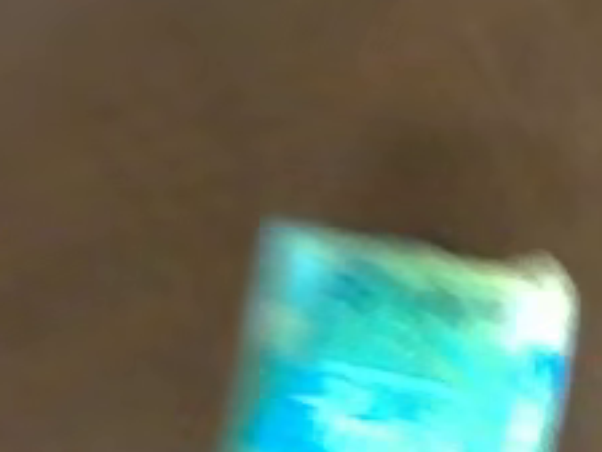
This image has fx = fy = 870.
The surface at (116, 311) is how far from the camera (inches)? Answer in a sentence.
The camera sees the surface at (116, 311) at a depth of 7.5 inches.
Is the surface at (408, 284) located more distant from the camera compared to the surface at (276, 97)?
No
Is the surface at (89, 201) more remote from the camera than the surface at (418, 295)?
Yes
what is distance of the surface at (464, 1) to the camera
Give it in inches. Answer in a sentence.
From the lens, the surface at (464, 1) is about 7.2 inches away.
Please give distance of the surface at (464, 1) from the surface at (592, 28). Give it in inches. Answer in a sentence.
The surface at (592, 28) lies at a distance from the surface at (464, 1) of about 1.1 inches.
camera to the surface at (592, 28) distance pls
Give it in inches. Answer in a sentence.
Relative to the camera, the surface at (592, 28) sits at a depth of 6.9 inches.
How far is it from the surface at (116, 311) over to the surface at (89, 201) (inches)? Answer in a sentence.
The estimated distance from the surface at (89, 201) to the surface at (116, 311) is 1.0 inches.
